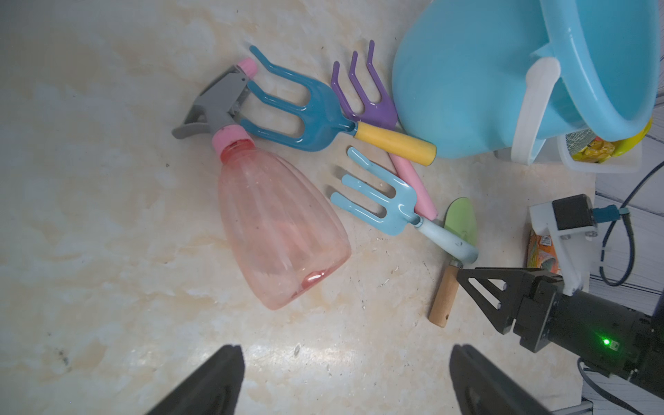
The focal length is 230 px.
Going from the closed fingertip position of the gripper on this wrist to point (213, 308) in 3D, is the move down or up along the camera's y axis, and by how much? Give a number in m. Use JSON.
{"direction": "down", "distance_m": 0.024}

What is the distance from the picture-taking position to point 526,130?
0.180 metres

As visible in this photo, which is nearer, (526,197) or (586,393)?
(526,197)

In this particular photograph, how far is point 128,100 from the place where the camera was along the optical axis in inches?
7.11

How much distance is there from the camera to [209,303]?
7.96 inches

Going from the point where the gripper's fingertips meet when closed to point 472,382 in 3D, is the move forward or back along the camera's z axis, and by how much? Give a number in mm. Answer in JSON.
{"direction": "back", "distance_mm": 18}

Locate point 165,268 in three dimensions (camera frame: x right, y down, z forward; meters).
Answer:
(-0.142, 0.038, 0.189)

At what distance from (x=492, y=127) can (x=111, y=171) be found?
32.5cm

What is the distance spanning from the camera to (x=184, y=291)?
0.638 ft

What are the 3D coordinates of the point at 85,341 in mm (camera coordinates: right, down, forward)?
(-183, 83, 166)

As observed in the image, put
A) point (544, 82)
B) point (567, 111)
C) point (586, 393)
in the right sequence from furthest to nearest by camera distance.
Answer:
point (586, 393), point (567, 111), point (544, 82)

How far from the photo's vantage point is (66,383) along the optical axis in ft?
0.529

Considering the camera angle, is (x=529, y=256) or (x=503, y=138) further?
(x=529, y=256)

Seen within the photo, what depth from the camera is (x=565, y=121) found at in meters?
0.186

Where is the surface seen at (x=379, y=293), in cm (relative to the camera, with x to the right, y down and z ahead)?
(4.9, 8.6, 28.6)

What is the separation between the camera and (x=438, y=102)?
0.235 metres

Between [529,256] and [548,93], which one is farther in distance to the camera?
[529,256]

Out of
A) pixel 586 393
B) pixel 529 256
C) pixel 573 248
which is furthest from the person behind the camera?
pixel 586 393

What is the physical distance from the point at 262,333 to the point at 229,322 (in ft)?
0.107

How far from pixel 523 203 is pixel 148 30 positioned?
1.903ft

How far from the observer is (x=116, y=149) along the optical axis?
176 millimetres

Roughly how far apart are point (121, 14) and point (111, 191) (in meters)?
0.129

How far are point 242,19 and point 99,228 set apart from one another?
0.208 metres

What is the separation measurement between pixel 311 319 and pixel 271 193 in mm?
143

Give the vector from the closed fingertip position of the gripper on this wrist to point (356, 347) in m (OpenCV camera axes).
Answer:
(0.020, 0.090, 0.174)

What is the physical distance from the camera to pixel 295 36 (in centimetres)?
24.4

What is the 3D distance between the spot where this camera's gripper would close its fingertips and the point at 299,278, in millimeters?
71
